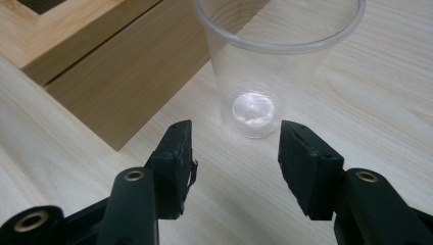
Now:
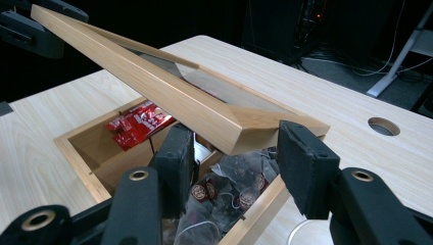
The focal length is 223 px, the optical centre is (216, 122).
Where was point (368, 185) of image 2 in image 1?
on the gripper
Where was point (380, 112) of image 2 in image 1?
out of view
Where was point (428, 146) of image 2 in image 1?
out of view
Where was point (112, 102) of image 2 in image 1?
out of view
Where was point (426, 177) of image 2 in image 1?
out of view
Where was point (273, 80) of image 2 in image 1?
out of view
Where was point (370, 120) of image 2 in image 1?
out of view
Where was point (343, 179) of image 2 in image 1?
on the gripper
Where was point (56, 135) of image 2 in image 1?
out of view
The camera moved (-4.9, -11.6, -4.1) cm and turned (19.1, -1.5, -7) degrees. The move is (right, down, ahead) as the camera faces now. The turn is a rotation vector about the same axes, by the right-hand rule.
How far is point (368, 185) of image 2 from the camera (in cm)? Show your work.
Match in image 1: it moves with the camera, so can't triangulate
Estimated depth: about 6.1 cm
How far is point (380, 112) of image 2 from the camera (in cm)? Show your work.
Match in image 1: out of view, so can't triangulate
Estimated depth: about 42.3 cm
